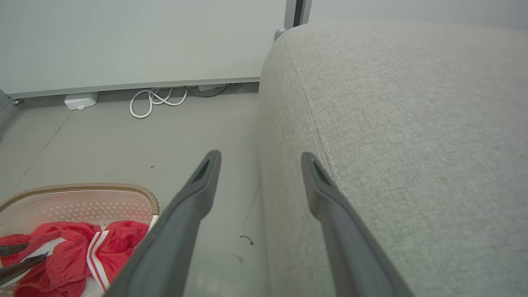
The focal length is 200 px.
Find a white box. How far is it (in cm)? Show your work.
Location: (80, 101)
Opposite edges: (65, 102), (96, 100)
Apparent size = sqrt((96 - 65)**2 + (102 - 100)**2) = 31 px
True size ~ 10.0 cm
Depth = focal length * true size / apparent size = 200 * 10.0 / 31 = 64.5 cm
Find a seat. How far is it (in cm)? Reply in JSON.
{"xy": [412, 123], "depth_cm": 15.9}
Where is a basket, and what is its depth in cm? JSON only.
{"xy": [83, 188], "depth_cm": 33.1}
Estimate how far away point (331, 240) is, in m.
0.068
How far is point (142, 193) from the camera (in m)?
0.336
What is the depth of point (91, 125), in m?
0.644
